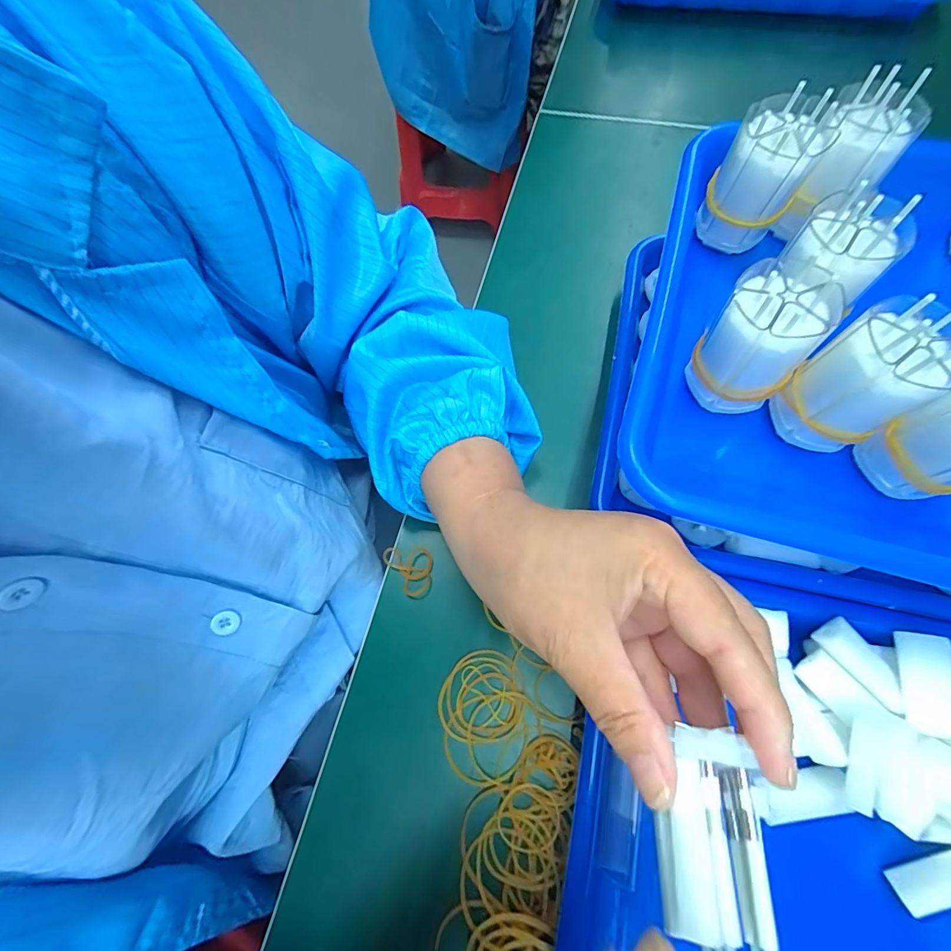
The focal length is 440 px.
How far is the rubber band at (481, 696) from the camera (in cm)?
25.5
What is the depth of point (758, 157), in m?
0.212
